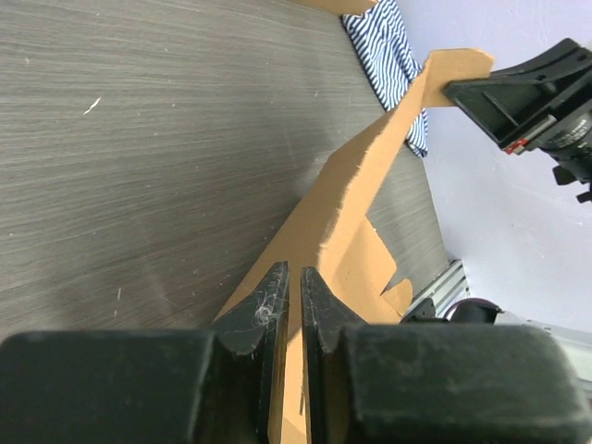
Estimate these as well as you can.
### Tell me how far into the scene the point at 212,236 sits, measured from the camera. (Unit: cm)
40.0

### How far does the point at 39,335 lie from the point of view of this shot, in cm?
3.5

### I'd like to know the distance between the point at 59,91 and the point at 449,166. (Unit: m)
0.780

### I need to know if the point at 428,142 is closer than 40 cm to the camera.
no

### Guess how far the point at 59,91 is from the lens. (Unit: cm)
31.3

